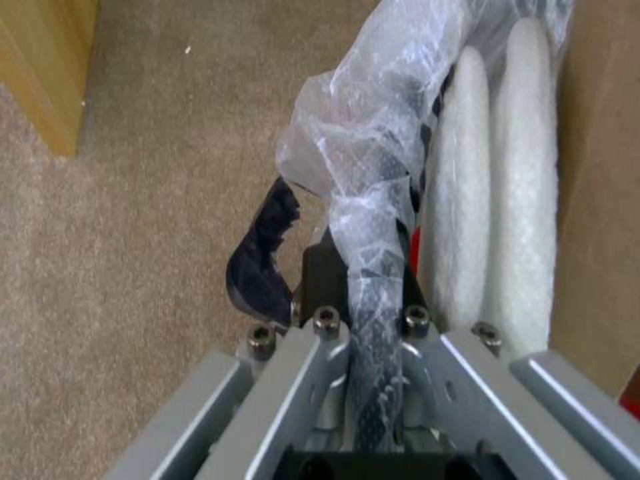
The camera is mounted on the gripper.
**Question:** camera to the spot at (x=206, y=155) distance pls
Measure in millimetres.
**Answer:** 491 millimetres.

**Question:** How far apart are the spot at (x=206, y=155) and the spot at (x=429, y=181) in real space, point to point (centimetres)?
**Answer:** 42.8 centimetres.

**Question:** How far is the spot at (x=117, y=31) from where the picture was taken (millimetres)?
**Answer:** 529 millimetres.

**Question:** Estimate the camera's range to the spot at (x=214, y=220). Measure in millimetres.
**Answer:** 461 millimetres.

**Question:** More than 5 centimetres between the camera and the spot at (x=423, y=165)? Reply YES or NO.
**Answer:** YES.

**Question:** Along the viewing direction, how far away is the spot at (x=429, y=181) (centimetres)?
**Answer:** 13.0 centimetres.

